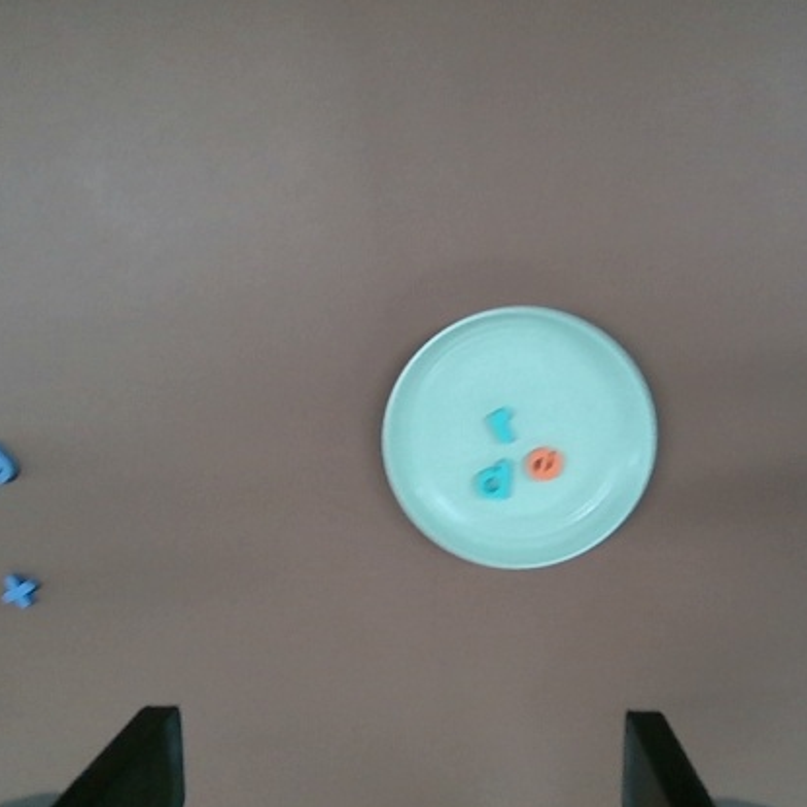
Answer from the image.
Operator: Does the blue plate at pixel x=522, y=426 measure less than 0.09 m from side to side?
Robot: No.
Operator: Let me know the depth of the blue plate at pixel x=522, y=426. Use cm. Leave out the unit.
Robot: 57.1
